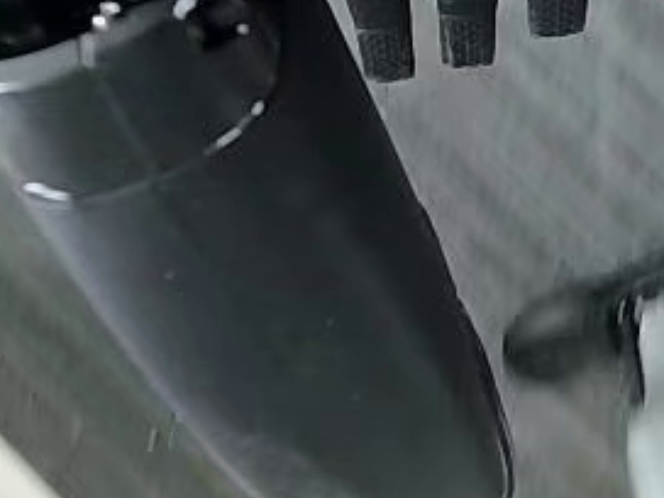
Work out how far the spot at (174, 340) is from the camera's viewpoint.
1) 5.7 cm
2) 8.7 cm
2
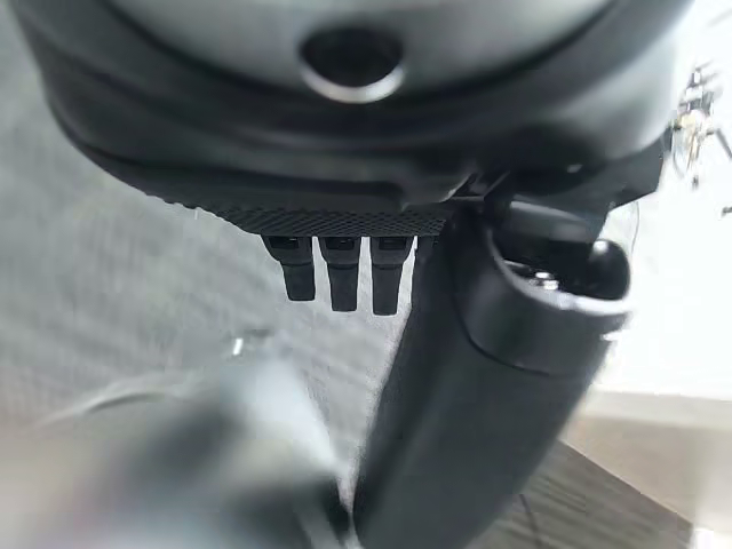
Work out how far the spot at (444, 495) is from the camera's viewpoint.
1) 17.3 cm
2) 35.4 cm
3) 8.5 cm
3
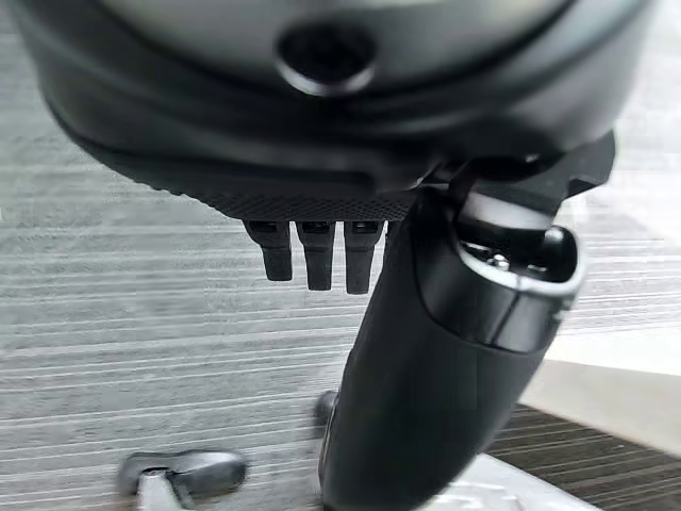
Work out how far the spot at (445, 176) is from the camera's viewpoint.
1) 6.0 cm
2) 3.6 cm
1
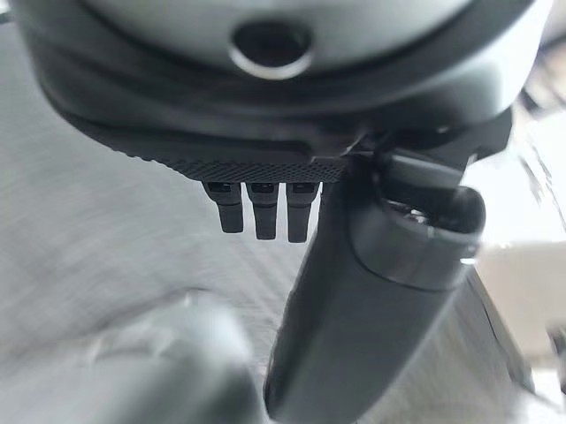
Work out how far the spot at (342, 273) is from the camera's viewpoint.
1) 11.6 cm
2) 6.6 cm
2
